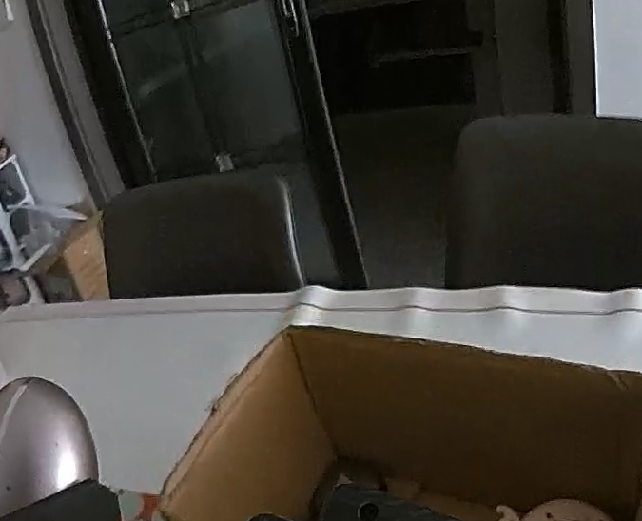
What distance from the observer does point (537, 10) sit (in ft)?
4.43

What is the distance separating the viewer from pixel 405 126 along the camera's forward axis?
3.35 metres

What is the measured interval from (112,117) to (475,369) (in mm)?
1845

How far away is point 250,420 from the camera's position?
0.35 metres

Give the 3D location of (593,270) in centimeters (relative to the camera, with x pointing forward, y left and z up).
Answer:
(69.6, -34.5, -0.5)

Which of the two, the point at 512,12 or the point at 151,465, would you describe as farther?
the point at 512,12

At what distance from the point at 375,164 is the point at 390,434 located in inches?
103.89

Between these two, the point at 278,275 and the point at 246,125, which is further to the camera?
the point at 246,125

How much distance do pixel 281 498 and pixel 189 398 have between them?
254mm

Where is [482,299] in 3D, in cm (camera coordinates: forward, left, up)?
(59.7, -16.9, -4.0)

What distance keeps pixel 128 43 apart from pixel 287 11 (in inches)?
22.67

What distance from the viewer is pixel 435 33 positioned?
10.342 ft

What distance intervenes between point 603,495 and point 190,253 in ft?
2.14

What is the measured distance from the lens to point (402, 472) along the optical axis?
15.79 inches

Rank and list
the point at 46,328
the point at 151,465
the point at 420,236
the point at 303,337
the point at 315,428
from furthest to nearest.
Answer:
the point at 420,236 > the point at 46,328 > the point at 151,465 > the point at 315,428 > the point at 303,337

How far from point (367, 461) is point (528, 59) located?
1331 millimetres

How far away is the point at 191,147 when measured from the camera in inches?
74.56

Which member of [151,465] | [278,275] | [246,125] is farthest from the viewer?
[246,125]

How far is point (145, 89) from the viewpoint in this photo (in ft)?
5.97

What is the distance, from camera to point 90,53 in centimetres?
176.6

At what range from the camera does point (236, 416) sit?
1.116ft

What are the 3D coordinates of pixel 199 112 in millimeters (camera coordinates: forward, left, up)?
(1810, 401, 473)

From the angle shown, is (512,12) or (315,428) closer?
(315,428)
